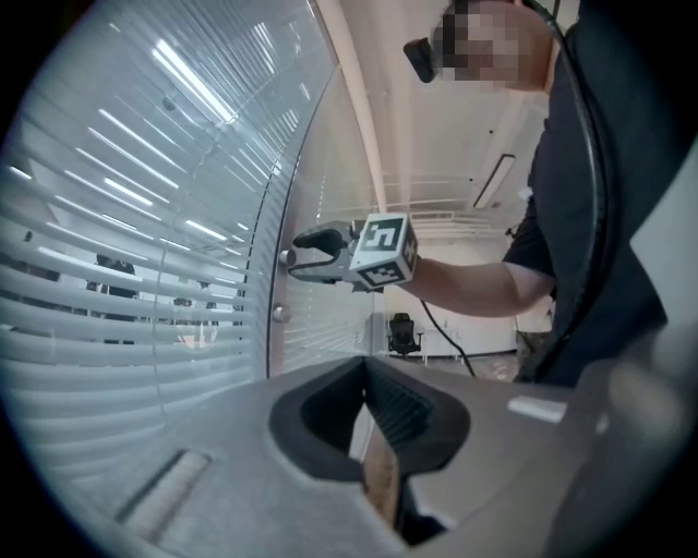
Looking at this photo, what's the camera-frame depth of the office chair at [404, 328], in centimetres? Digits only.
291.3

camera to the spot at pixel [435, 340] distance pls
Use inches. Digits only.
119.5

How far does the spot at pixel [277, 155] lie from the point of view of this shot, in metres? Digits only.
0.276

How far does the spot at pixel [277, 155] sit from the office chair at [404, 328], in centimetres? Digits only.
310.6

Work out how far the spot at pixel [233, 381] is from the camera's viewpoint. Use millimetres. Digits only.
185

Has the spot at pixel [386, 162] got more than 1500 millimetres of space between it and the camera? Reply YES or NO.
YES

